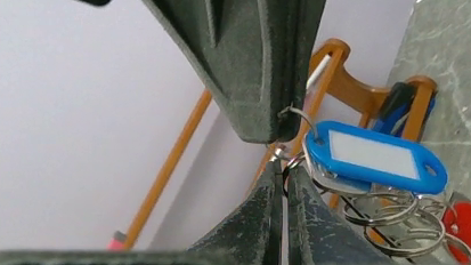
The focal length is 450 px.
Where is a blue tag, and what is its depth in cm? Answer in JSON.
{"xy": [350, 151], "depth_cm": 14.0}
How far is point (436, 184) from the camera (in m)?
0.140
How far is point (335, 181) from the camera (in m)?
0.137
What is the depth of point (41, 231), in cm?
60.1
